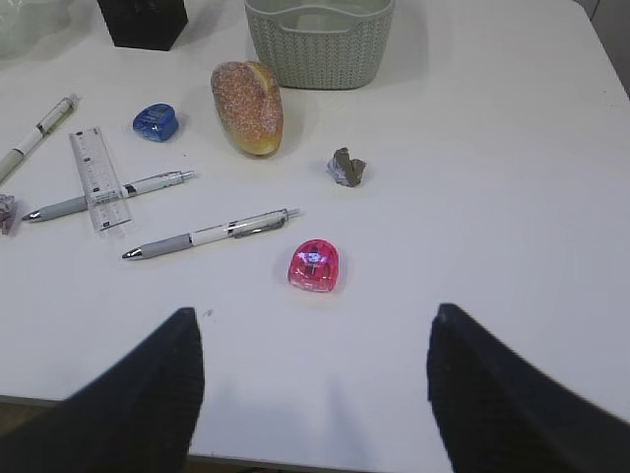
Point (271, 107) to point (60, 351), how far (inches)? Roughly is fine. approx. 10 inches
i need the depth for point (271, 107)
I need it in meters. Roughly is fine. approx. 0.45 meters
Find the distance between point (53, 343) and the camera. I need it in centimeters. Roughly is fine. approx. 36 centimeters
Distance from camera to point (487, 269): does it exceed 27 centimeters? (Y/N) Y
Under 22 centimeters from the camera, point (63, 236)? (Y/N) N
